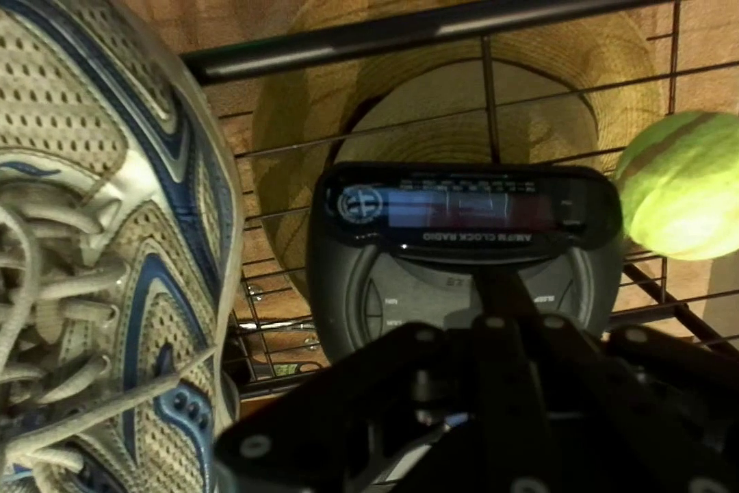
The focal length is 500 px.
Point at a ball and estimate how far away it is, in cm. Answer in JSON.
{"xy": [701, 184], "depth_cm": 20.4}
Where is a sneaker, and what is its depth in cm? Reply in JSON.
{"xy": [97, 239], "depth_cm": 17.5}
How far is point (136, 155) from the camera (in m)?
0.173
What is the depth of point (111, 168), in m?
0.172
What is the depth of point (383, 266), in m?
0.201
